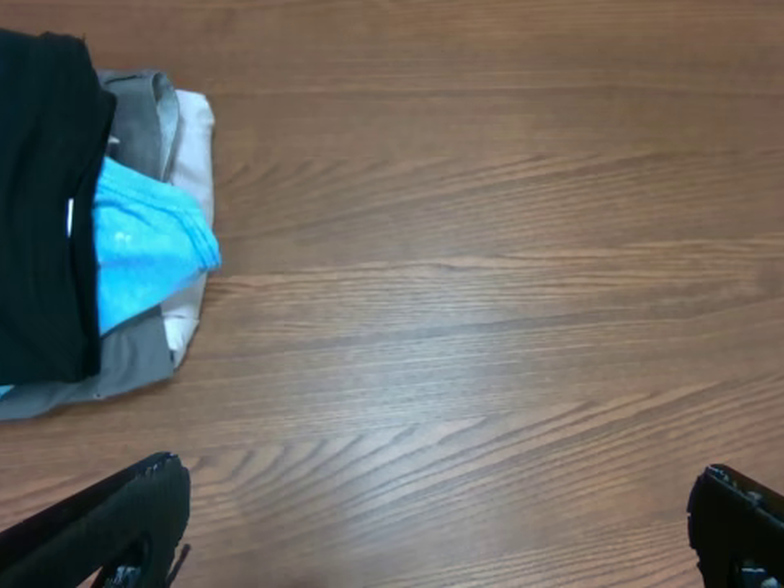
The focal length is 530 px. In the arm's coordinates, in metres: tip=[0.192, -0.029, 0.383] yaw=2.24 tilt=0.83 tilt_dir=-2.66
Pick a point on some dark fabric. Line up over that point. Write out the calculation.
Dark fabric: pixel (13, 103)
Where the gripper would land: (348, 487)
Error right in the picture ≈ -0.241 m
Error up in the picture ≈ 0.235 m
Picture right, in the arm's axes = (cos(yaw), sin(yaw)) = (cos(2.24), sin(2.24)) = (-0.620, 0.784)
Picture up, in the arm's axes = (-sin(yaw), cos(yaw)) = (-0.784, -0.620)
Move = error right × picture right + error up × picture up = -0.241 × (-0.620, 0.784) + 0.235 × (-0.784, -0.620) = (-0.035, -0.335) m
Goal = tip + move = (0.192, -0.029) + (-0.035, -0.335) = (0.157, -0.364) m
Distance to move = √((-0.035)² + (-0.335)²) = 0.337 m
Lined up before the move (within 0.02 m)? 0.337 ≥ 0.02, so no
